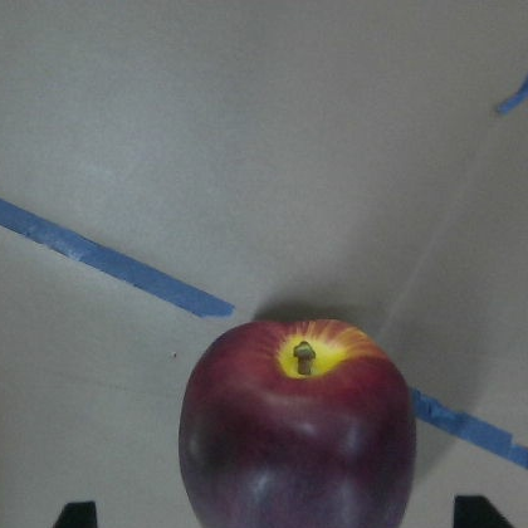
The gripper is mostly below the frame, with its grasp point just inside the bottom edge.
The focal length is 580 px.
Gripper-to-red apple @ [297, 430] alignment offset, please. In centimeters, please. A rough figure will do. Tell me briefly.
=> That's 1 cm to the right and 2 cm up.
